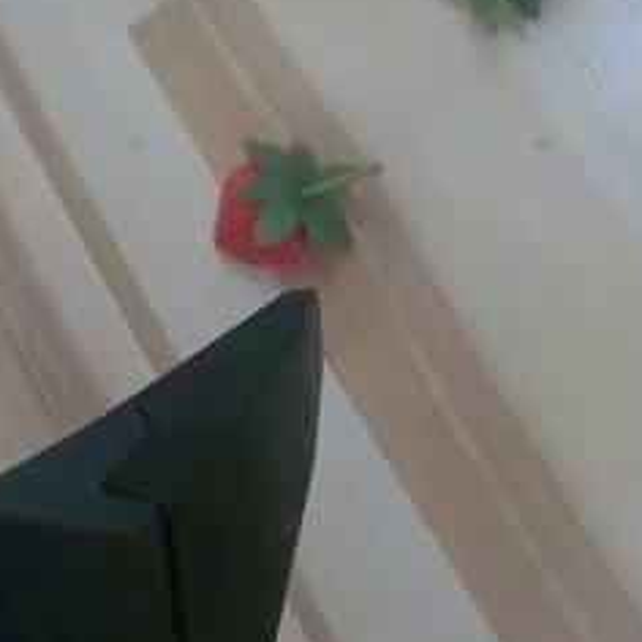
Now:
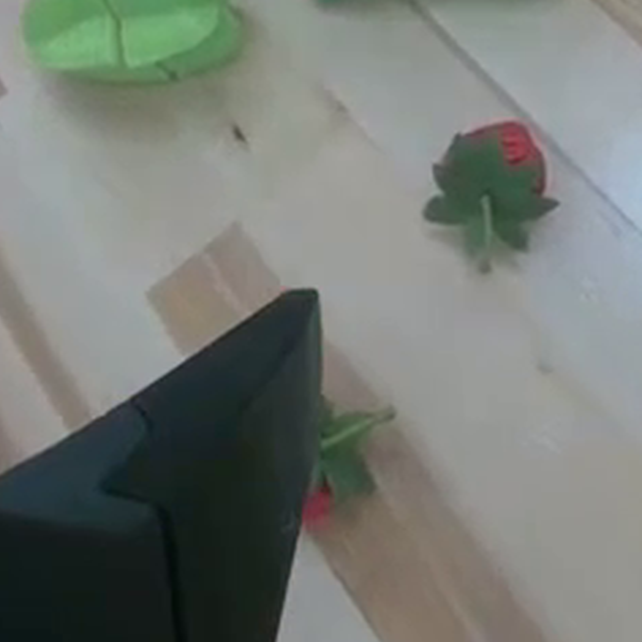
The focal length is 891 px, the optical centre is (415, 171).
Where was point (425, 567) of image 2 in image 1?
[396, 324]
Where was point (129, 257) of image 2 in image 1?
out of view
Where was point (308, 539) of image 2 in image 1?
[280, 288]
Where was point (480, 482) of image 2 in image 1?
[460, 249]
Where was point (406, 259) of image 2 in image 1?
[407, 16]
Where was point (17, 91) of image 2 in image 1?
out of view
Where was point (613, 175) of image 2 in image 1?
out of view
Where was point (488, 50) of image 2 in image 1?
out of view
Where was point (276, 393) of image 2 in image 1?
on the gripper
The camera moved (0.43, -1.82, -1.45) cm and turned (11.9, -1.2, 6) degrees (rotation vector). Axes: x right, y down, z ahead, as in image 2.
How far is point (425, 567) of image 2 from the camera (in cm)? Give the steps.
Same point in image 1: (396, 324)
Lens distortion: small
Corrected for the turn = (396, 324) rotated by (-11.9, 1.2, -6) degrees = (441, 524)
Shift in y = 524 - 567 = -43 px
Pixels from centre = 524 - 171 = 353 px
Depth = (focal length * move down - pixels from centre * move ahead) / shift = (891 * (-1.82) - 353 * (-1.45)) / (-43) = (-1621.62 - (-511.85)) / (-43) = -1109.77 / (-43) = 25.8 cm
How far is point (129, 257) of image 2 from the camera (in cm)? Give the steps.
Same point in image 1: out of view, so can't triangulate
Depth by eye: about 29.6 cm
